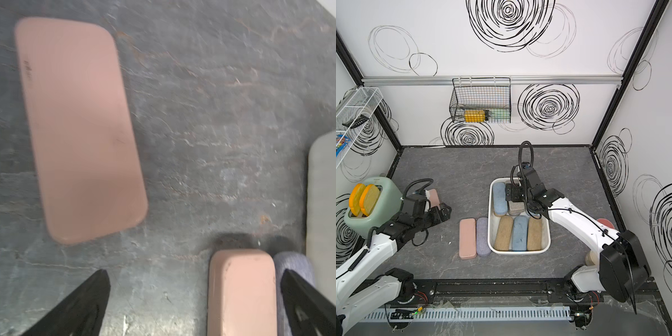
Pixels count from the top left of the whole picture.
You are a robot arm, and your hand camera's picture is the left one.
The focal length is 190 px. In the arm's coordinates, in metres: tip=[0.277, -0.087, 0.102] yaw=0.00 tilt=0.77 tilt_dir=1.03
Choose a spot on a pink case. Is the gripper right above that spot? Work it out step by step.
Pink case: at (241, 291)
Spot straight below the gripper: (151, 243)
Offset right in the picture ~ 0.082 m
Offset up in the picture ~ -0.043 m
Picture right, in the arm's axes = (cos(yaw), sin(yaw)) = (cos(0.00), sin(0.00)) = (1.000, 0.000)
Picture up, in the arm's axes = (-sin(yaw), cos(yaw)) = (0.000, 1.000)
Move = offset right * picture right + offset up * picture up = 0.082 * (1.000, 0.000) + (-0.043) * (0.000, 1.000) = (0.082, -0.043) m
Goal = tip + move = (0.277, -0.087) + (0.082, -0.043) = (0.359, -0.130) m
Length of the move = sqrt(0.082**2 + (-0.043)**2) = 0.093 m
Lined up (within 0.02 m)? 0.093 >= 0.02, so no
